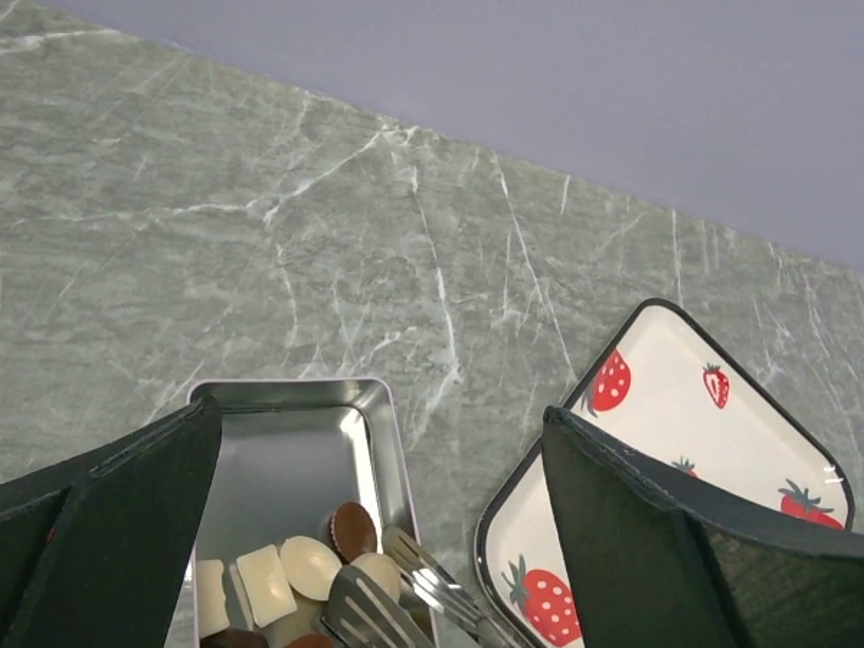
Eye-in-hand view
Operator: With col = 1 - int(2 * x / width), which index would the small open metal tin located at (288, 389) get, column 1 or column 0?
Robot: column 1
Operator: Of the right or left border of the picture, which does the small open metal tin located at (288, 389) sit away from?
Robot: right
